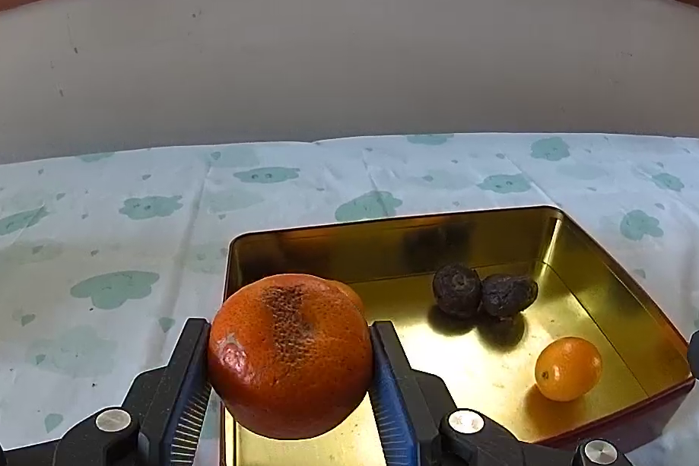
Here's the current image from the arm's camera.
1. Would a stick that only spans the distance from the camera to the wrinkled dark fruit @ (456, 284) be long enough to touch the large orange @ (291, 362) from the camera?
Yes.
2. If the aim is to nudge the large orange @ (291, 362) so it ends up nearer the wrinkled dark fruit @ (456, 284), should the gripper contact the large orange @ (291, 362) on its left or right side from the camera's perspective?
Left.
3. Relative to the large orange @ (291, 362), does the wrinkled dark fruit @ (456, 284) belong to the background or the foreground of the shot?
The background.
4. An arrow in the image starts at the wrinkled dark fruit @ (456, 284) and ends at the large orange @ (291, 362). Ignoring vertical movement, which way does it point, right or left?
Left.
